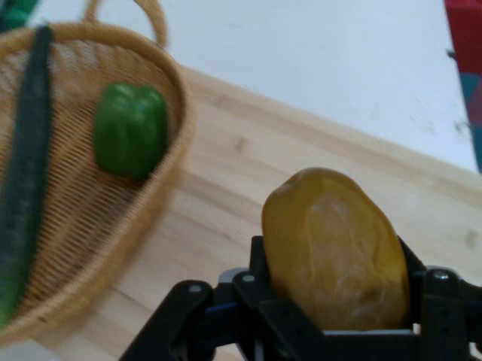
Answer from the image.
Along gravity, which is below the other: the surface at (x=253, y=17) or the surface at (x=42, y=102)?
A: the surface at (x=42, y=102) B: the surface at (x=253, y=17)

B

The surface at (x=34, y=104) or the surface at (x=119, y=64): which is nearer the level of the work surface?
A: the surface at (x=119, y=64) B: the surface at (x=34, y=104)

A

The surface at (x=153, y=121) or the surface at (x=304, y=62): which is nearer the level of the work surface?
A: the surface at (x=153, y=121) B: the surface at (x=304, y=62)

B

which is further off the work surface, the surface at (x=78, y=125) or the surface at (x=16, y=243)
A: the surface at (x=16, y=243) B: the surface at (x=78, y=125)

A

